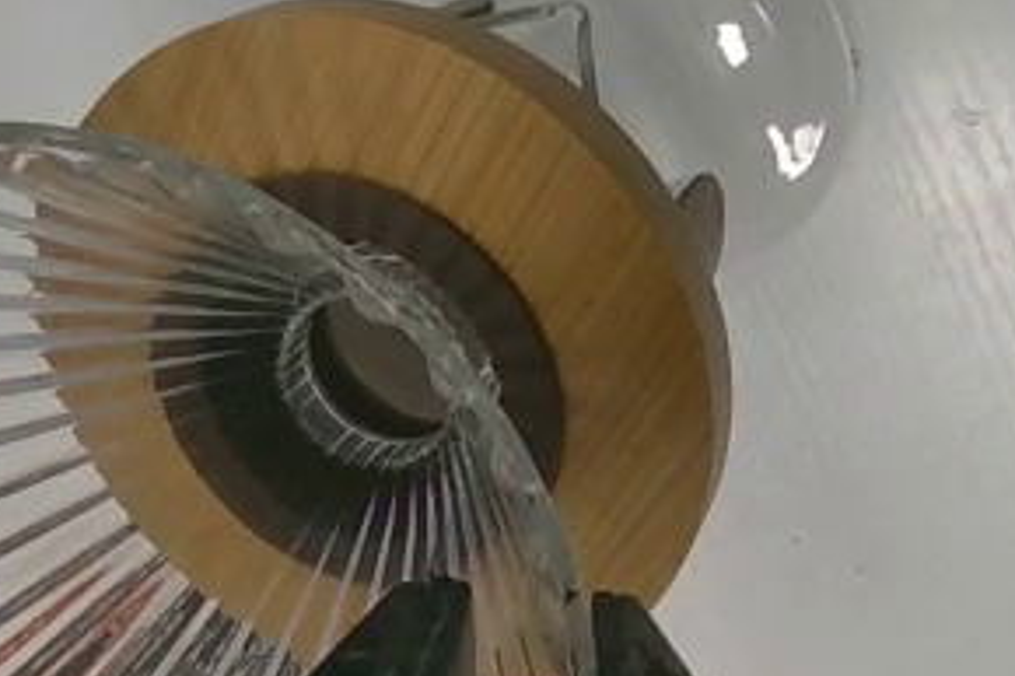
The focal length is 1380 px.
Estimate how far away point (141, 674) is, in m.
0.20
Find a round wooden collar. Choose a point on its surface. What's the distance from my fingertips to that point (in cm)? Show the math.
Where the fingertips would meet: at (533, 604), depth ≈ 15.0 cm
Round wooden collar: at (407, 99), depth ≈ 16.7 cm
Ahead = object depth − fingertip depth = 16.7 − 15.0 = 1.7 cm
Right of the fingertips ≈ -1.6 cm
Down from the fingertips ≈ -5.9 cm
Straight-line distance = √(ahead² + right² + down²) = √(1.7² + (-1.6)² + (-5.9)²) = 6.3 cm
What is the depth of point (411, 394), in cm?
19.4
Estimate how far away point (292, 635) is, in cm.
20.2
